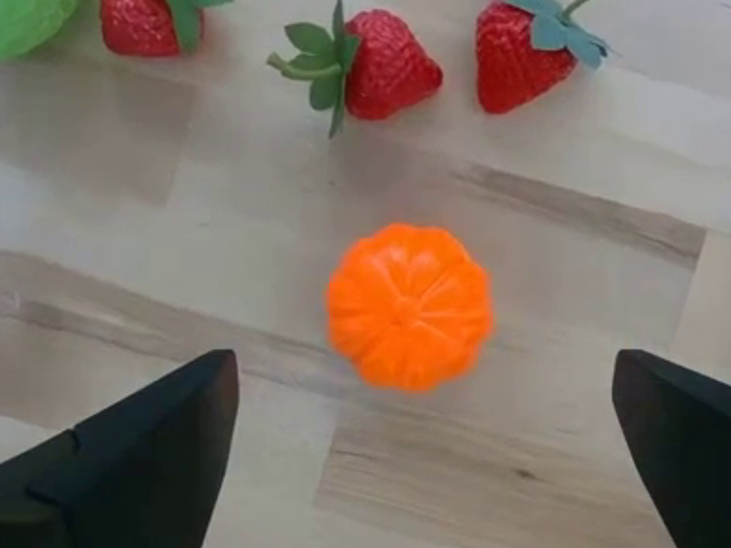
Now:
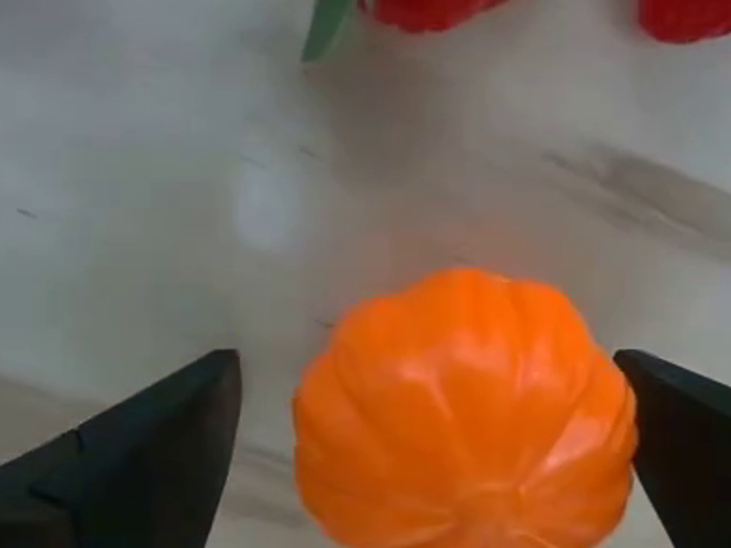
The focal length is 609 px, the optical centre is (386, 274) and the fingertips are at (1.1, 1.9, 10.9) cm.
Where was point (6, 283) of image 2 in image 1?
[193, 259]
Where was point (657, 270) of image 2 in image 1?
[521, 230]
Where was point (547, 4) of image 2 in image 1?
[440, 105]
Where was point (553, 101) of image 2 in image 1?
[450, 148]
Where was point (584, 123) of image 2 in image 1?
[467, 156]
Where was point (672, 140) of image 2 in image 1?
[512, 160]
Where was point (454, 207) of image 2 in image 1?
[408, 205]
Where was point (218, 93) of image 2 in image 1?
[291, 160]
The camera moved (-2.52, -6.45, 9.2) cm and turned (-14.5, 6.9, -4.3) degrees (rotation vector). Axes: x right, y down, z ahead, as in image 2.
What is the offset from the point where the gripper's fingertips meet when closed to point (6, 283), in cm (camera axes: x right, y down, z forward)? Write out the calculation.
Match in image 1: (193, 259)
Lens distortion: small
Without the rotation = (193, 259) rotated by (14.5, -6.9, 4.3) degrees = (106, 77)
Shift in y = 77 − 283 = -206 px
Pixels from centre = 77 − 274 = -197 px
Depth = (focal length × move down − pixels from centre × move ahead) / shift = (609 × (-6.45) − (-197) × 9.2) / (-206) = (-3928.05 − (-1812.4)) / (-206) = -2115.65 / (-206) = 10.3 cm
Right of the camera = (x − centre x) × depth / focal length = (6 − 386) × 10.3 / 609 = -6.4 cm
Down from the camera = (y − centre y) × depth / focal length = (283 − 274) × 10.3 / 609 = 0.2 cm
Offset = (right, down, depth) − fingertips = (-6.4, 0.2, 10.3) − (1.1, 1.9, 10.9) = (-7.5, -1.7, -0.6) cm
Between the fingers? no
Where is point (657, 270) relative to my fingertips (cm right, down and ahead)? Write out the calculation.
Match in image 1: (521, 230)
Lens distortion: small
Without the rotation = (521, 230) rotated by (14.5, -6.9, 4.3) degrees = (459, 79)
Shift in x = 459 − 657 = -198 px
Pixels from centre = 459 − 386 = 73 px
Depth = (focal length × move right − pixels from centre × move ahead) / shift = (609 × (-2.52) − 73 × 9.2) / (-198) = (-1534.68 − 671.6) / (-198) = -2206.28 / (-198) = 11.1 cm
Right of the camera = (x − centre x) × depth / focal length = (657 − 386) × 11.1 / 609 = 4.9 cm
Down from the camera = (y − centre y) × depth / focal length = (270 − 274) × 11.1 / 609 = -0.1 cm
Offset = (right, down, depth) − fingertips = (4.9, -0.1, 11.1) − (1.1, 1.9, 10.9) = (3.8, -2.0, 0.2) cm
Between the fingers? maybe
